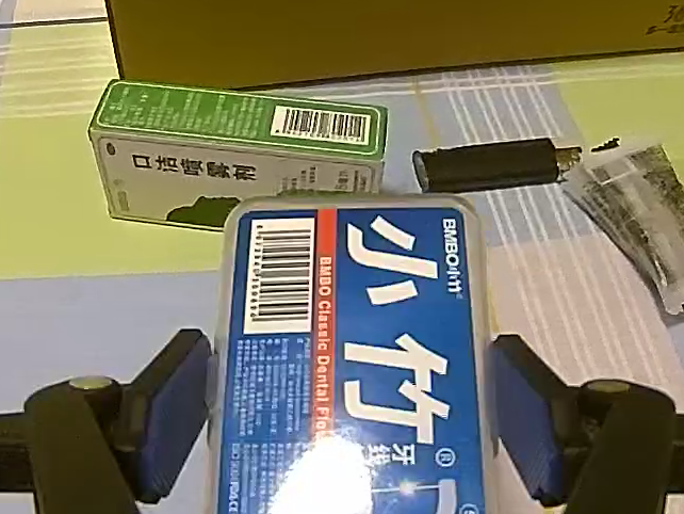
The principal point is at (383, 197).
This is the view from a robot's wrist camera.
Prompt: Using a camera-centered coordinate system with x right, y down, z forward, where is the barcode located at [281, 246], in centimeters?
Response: [-1.4, 1.8, 15.9]

